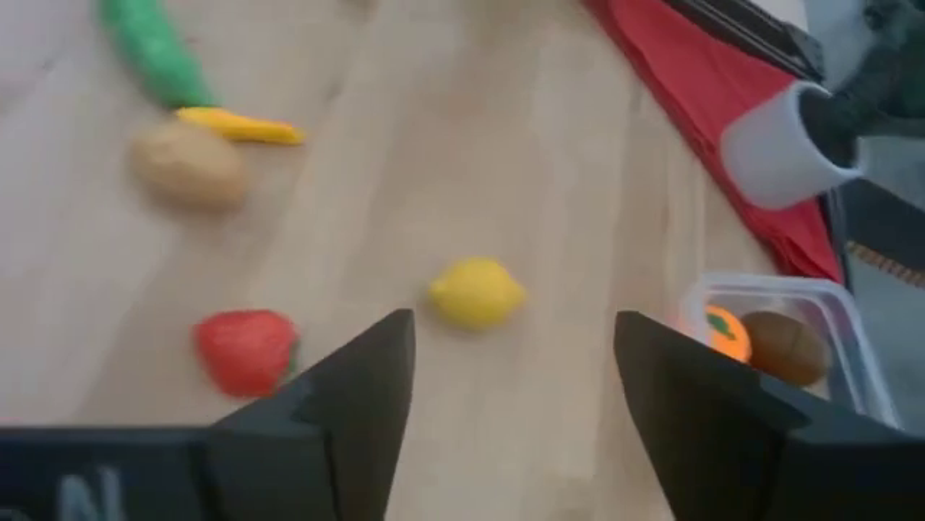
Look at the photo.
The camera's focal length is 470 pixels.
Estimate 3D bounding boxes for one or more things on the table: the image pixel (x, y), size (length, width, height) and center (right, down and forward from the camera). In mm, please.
yellow lemon: [473, 293], [46, 40, 39], [5, 23, 288] mm

